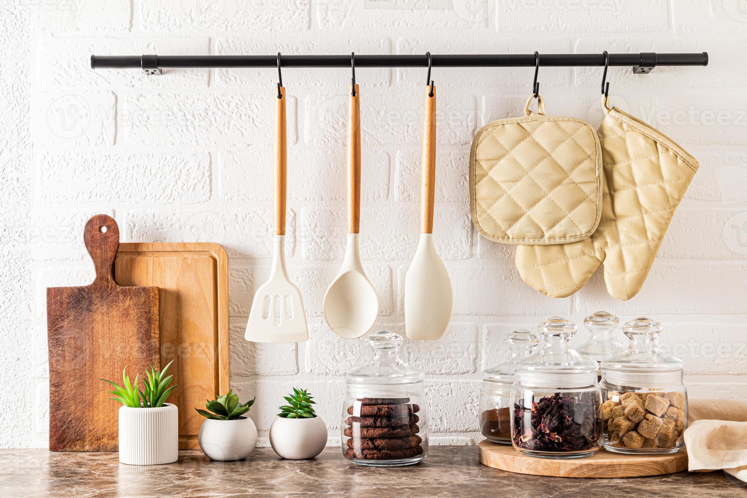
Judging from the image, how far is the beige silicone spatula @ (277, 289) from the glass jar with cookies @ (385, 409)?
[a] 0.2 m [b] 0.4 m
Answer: a
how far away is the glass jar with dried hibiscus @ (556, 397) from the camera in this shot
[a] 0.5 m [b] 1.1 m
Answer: b
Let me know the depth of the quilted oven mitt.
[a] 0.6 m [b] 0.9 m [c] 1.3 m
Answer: c
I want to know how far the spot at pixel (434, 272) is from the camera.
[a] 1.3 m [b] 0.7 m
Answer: a
